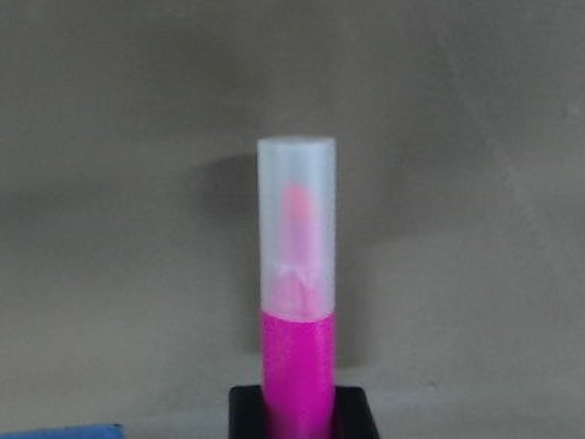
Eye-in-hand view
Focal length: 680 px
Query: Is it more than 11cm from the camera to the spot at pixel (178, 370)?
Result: yes
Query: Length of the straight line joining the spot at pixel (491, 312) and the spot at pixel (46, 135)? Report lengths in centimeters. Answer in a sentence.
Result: The vector from the spot at pixel (491, 312) to the spot at pixel (46, 135) has a length of 11.4cm.
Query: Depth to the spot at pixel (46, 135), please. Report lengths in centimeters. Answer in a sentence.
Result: In this image, the depth of the spot at pixel (46, 135) is roughly 15.8cm.
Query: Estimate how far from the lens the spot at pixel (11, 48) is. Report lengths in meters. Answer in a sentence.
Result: The spot at pixel (11, 48) lies at roughly 0.153m from the camera.
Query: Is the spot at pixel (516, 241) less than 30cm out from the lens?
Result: yes
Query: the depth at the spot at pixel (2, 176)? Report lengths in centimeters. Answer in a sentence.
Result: The range from the camera to the spot at pixel (2, 176) is 16.2cm.
